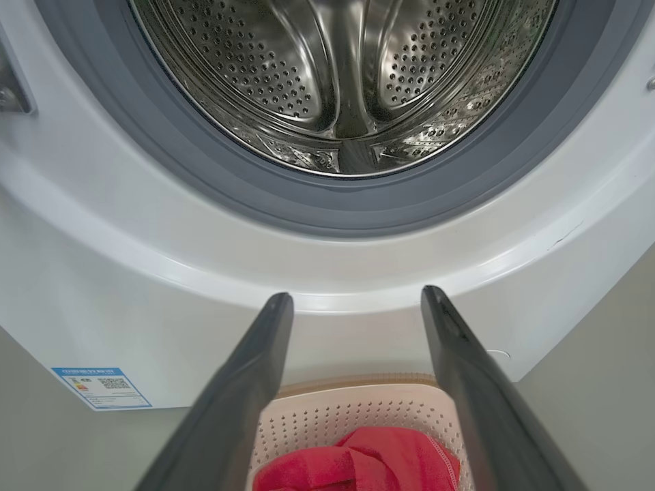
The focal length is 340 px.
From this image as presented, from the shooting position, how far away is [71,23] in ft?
0.492

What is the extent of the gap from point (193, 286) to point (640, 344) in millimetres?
700

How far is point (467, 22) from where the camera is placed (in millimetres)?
381

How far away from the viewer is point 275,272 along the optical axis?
0.279 metres

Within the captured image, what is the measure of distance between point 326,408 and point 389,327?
4.22 inches

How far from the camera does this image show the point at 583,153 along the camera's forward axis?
0.214 m

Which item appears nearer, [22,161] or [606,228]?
[22,161]

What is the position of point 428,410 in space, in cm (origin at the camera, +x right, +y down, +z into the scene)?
(10.6, 17.4, 34.1)

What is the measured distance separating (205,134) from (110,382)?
28.1 cm

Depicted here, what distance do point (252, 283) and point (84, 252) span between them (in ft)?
0.366

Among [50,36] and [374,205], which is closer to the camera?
[50,36]

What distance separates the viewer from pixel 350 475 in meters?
0.281

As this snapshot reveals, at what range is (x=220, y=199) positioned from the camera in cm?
22.5

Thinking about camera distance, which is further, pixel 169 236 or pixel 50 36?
pixel 169 236

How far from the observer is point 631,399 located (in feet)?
1.429

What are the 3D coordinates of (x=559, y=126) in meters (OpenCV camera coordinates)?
(0.153, -0.079, 0.199)

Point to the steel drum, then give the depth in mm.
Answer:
(340, 67), 424 mm

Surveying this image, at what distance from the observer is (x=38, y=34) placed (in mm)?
153
